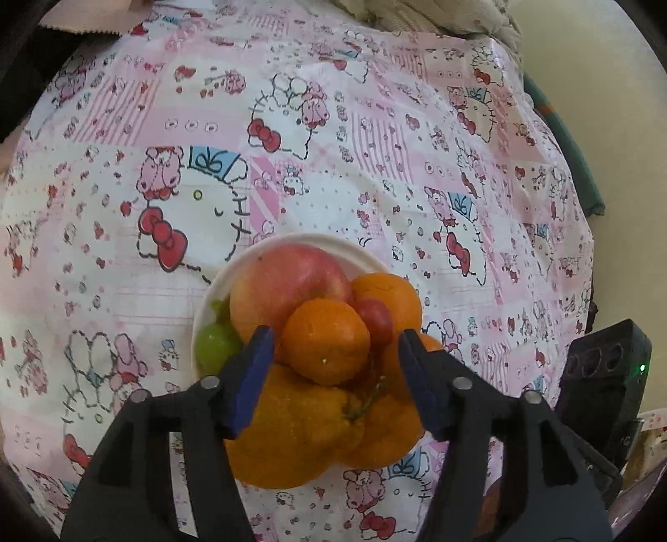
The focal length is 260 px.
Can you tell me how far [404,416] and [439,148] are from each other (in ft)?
1.267

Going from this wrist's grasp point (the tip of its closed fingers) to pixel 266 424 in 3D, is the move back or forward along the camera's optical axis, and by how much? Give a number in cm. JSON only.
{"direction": "back", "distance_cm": 3.0}

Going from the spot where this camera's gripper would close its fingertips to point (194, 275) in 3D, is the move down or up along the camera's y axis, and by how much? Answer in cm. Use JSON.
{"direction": "up", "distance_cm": 2.8}

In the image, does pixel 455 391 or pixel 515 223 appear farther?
pixel 515 223

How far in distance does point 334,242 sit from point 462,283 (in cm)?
18.8

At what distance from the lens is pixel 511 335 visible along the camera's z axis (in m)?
0.330

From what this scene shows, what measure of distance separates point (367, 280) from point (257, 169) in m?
0.151

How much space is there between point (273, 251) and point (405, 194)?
0.211 metres

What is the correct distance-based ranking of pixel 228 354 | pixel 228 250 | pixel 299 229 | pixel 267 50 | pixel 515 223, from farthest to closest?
pixel 515 223
pixel 267 50
pixel 299 229
pixel 228 250
pixel 228 354

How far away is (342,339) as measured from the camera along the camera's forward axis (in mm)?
115

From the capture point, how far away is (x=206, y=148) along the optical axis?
0.685ft

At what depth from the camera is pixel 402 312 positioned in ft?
0.594

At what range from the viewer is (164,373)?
149 mm

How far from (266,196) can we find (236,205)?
1.16 inches

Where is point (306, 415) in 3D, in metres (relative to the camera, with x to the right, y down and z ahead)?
(-0.014, 0.070, 0.107)

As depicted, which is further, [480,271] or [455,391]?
[480,271]

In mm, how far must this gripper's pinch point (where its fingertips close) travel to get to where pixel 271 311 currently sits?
37

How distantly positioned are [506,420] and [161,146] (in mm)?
307

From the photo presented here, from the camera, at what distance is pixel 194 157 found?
20.1cm

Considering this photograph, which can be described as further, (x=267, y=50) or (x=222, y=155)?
(x=267, y=50)

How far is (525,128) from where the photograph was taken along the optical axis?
402mm

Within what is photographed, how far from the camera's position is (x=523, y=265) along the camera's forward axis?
402mm

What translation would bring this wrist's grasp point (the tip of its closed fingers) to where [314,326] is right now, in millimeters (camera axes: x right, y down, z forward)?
(-9, -7, -14)

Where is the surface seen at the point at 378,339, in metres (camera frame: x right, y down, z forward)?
(0.026, 0.043, 0.149)

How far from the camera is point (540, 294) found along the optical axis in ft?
1.373

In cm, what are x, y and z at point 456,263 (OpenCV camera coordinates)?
(15.6, -0.5, 30.5)

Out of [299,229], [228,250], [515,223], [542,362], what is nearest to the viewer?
[228,250]
